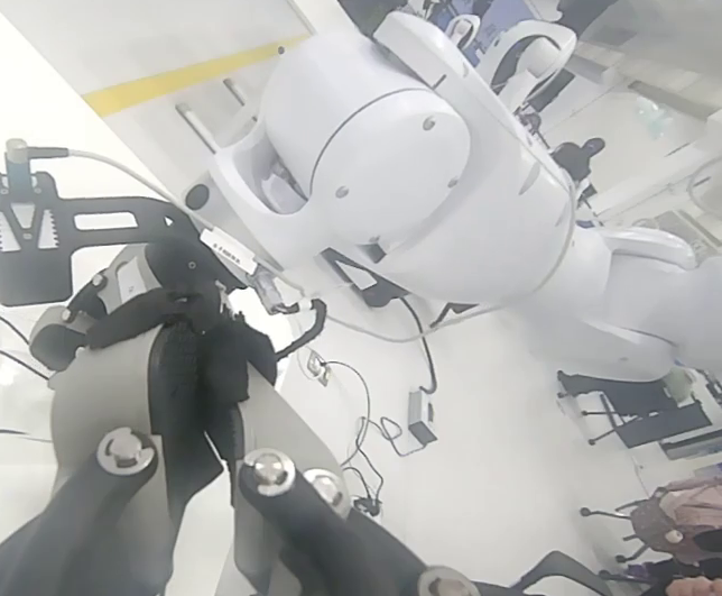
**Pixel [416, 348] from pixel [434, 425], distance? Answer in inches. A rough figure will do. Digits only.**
21

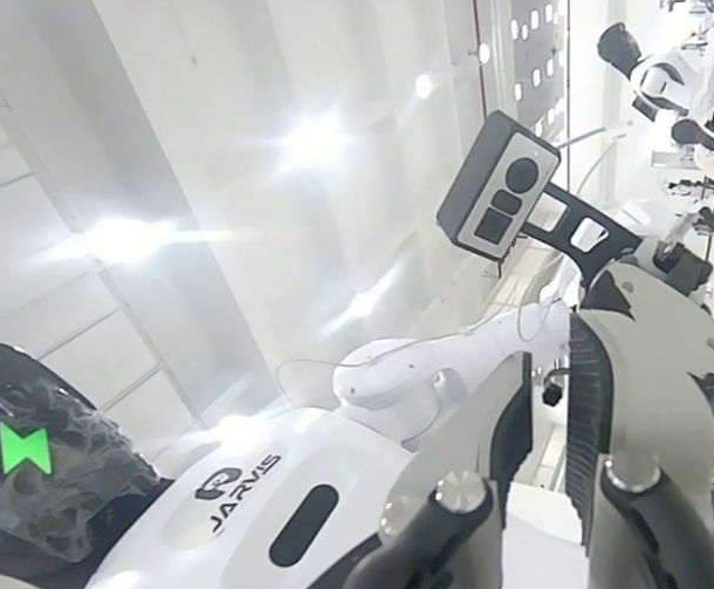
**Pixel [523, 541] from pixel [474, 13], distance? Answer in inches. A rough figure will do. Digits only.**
287

